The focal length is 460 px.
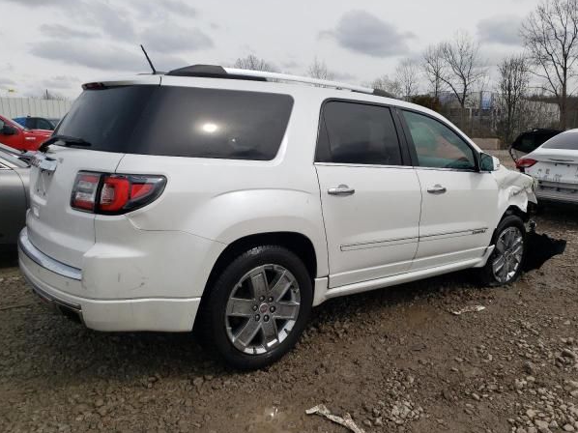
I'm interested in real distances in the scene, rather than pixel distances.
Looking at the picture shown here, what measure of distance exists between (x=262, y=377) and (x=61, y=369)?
1253 millimetres

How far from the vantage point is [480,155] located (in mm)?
4118

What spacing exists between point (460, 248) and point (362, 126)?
149 centimetres

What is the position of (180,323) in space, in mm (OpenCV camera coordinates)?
(-603, 592, 2543)

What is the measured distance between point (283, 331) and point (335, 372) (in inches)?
16.6

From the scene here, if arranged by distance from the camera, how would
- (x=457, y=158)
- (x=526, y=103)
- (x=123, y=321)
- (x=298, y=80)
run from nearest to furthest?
(x=123, y=321), (x=298, y=80), (x=457, y=158), (x=526, y=103)

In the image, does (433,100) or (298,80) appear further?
(433,100)

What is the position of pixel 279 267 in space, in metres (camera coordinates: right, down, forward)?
(-0.06, 0.31, 2.85)

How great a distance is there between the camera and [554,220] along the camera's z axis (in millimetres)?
7896

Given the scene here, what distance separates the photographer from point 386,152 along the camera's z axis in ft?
11.3

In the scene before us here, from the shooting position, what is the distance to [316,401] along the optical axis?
2644mm

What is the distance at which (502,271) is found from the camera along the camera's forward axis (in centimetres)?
459

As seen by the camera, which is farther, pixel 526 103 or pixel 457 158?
pixel 526 103

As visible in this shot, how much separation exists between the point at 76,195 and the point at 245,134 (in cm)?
99

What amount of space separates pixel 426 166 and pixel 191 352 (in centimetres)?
228

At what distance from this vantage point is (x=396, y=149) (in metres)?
3.53

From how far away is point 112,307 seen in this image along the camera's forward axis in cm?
239

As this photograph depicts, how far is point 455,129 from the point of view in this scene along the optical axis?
4.10m

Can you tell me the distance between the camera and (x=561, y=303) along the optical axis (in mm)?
4257

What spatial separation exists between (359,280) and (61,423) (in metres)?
2.03

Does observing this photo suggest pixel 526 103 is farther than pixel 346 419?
Yes

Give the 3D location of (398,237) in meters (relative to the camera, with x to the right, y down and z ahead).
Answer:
(0.82, 0.16, 3.43)

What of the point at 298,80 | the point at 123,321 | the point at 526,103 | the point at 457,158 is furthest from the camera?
the point at 526,103
